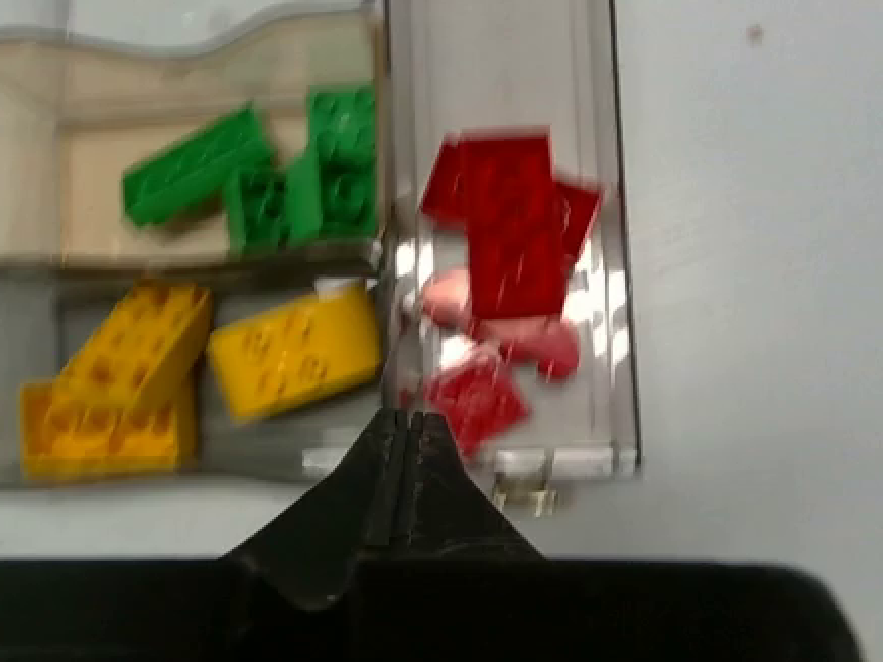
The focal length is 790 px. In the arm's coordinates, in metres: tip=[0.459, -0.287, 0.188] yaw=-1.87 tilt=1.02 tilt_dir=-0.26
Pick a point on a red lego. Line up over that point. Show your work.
Red lego: at (476, 394)
Spot straight below the gripper: (457, 440)
Gap right in the image ≈ 0.009 m
Gap up in the image ≈ 0.016 m
Image right, in the arm's axes = (cos(yaw), sin(yaw)) = (cos(-1.87), sin(-1.87)) = (-0.295, -0.956)
Image up, in the arm's axes = (-sin(yaw), cos(yaw)) = (0.956, -0.295)
Move = gap right × image right + gap up × image up = 0.009 × (-0.295, -0.956) + 0.016 × (0.956, -0.295) = (0.013, -0.013) m
Target = tip + move = (0.459, -0.287) + (0.013, -0.013) = (0.472, -0.300) m
Length of the move = √(0.013² + (-0.013)²) = 0.018 m
Lined up already (within 0.02 m)? 0.018 < 0.02, so yes
